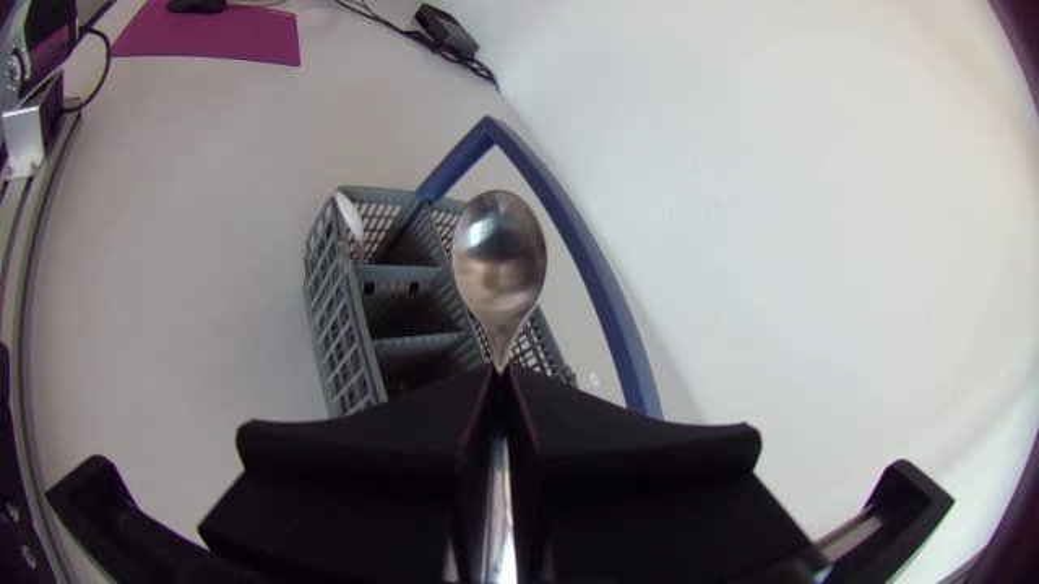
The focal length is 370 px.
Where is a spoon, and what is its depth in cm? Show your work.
Pixel: (499, 260)
Edges: (460, 293), (546, 264)
Apparent size = √((546 - 460)² + (293 - 264)²) = 91 px
Real size ≈ 2.4 cm
Distance from the camera = focal length · real size / apparent size = 370 · 2.4 / 91 = 9.8 cm
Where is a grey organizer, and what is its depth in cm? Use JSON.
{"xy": [369, 281], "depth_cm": 23.2}
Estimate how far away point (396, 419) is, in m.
0.055
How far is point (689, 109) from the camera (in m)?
0.610
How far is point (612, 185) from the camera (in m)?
0.738
